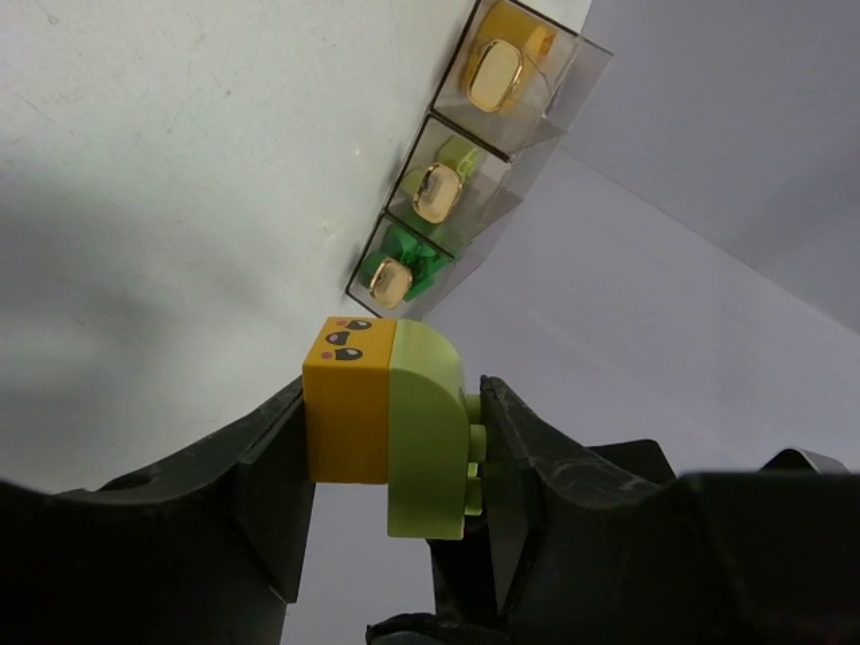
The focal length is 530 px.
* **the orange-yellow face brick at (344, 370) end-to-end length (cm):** 4
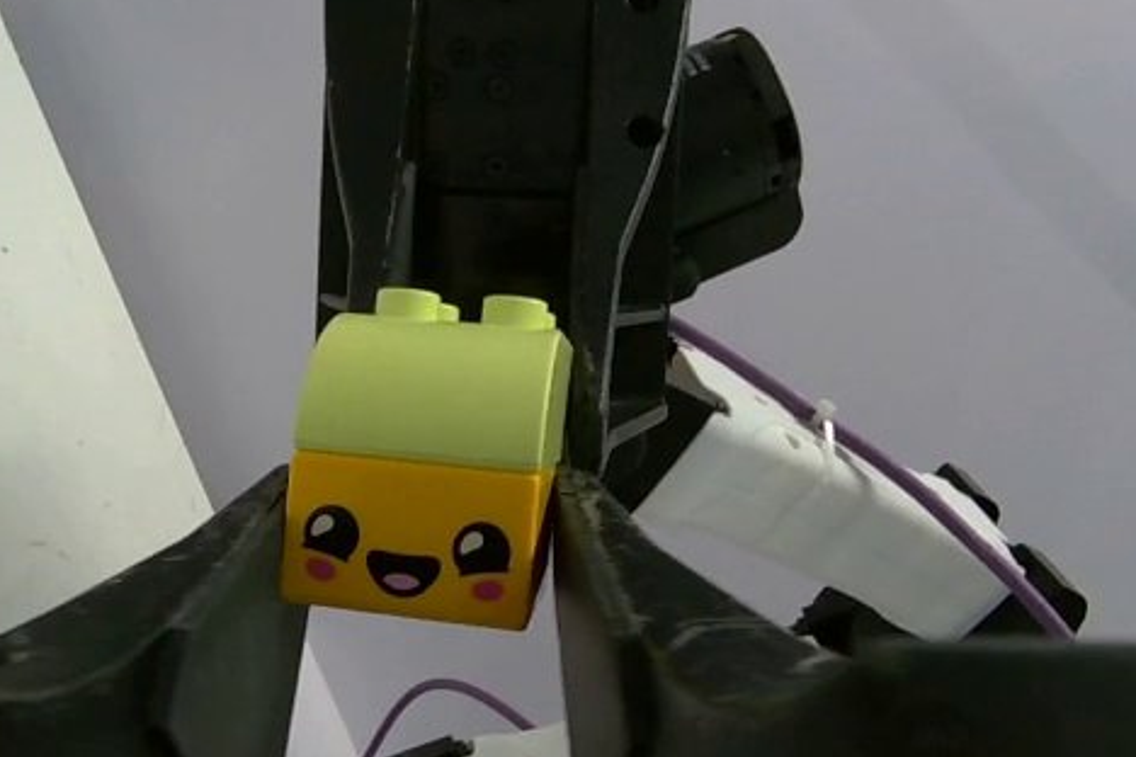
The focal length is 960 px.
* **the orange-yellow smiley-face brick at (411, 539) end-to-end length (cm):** 3
